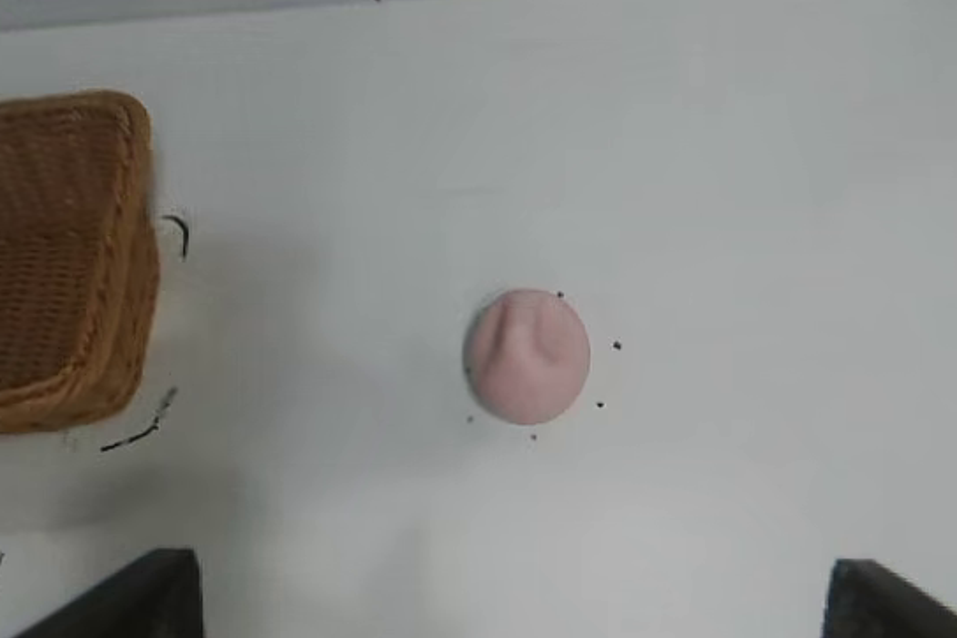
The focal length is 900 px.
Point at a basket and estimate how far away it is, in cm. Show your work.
Position in the image: (34, 265)
Edge pixels: (52, 96), (52, 430)
Size in pixels = 430 - 96 = 334 px
Physical size ~ 17.3 cm
Distance = focal length * physical size / size in pixels = 900 * 17.3 / 334 = 46.6 cm
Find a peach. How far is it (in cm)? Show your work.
Position in the image: (527, 355)
Edge pixels: (526, 289), (526, 425)
Size in pixels = 425 - 289 = 136 px
Physical size ~ 6.6 cm
Distance = focal length * physical size / size in pixels = 900 * 6.6 / 136 = 43.7 cm
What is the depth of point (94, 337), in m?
0.41
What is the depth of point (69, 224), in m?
0.52
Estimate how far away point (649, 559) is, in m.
0.41
